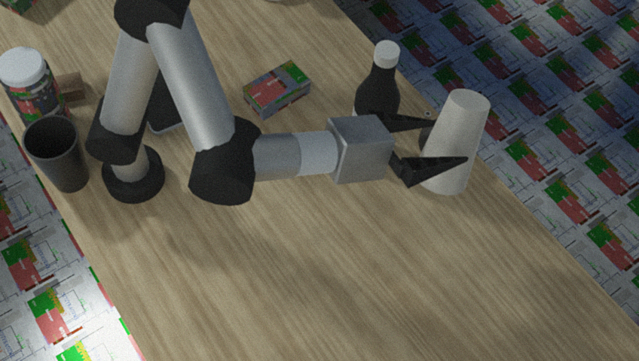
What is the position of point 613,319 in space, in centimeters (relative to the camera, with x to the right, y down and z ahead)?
(39.1, 18.5, 91.4)

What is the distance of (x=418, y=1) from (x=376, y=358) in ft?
6.05

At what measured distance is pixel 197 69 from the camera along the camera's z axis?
0.65m

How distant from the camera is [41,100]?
932 millimetres

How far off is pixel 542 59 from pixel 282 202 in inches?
65.83

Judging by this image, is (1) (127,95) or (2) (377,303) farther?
(2) (377,303)

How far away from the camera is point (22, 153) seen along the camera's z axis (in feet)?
6.81

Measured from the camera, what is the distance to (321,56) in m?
1.11

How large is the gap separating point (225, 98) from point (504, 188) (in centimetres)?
50.0

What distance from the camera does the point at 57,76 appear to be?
3.415ft

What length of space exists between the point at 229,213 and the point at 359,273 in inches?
7.86

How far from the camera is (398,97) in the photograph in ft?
2.94

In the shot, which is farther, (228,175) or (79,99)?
(79,99)

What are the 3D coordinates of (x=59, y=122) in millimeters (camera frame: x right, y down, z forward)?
(-346, -77, 916)

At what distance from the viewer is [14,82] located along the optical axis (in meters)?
0.89

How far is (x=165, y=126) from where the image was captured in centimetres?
102.3

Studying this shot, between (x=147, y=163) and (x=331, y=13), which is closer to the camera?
(x=147, y=163)
